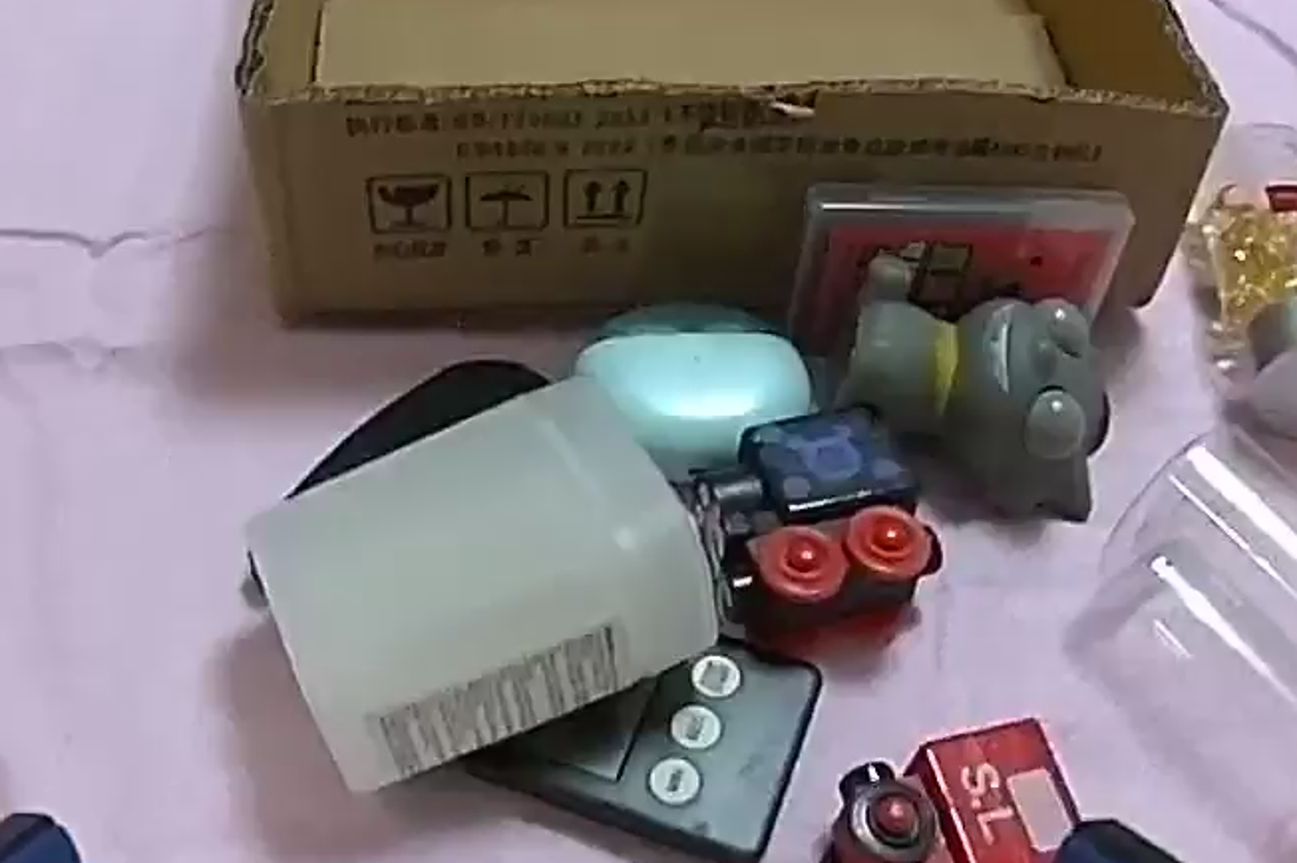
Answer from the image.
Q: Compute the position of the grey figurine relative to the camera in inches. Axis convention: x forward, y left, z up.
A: (13.5, -4.0, 0.9)
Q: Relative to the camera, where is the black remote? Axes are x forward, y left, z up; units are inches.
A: (12.0, -1.0, -2.4)
